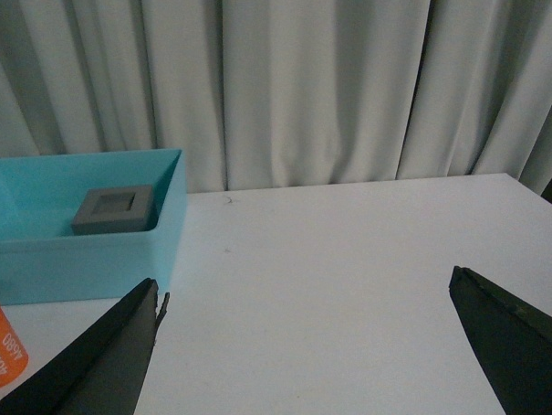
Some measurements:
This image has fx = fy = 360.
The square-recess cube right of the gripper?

no

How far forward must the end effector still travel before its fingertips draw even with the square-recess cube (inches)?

around 13 inches

